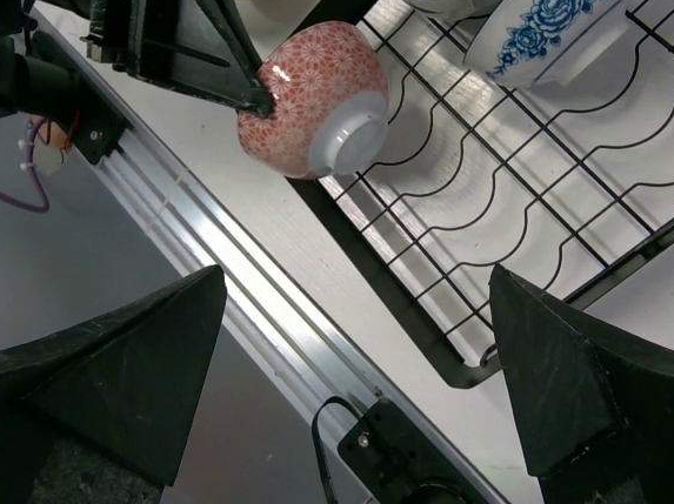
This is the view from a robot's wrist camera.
To bring the tool in line with the dish rack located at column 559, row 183, nudge it right.
Judging by eye, the dish rack is 34 cm from the camera.
In this image, the floral bowl located at column 559, row 19 sits on the gripper's right.
Along the gripper's pointing direction, the floral bowl located at column 559, row 19 lies ahead of the fingertips by 16 cm.
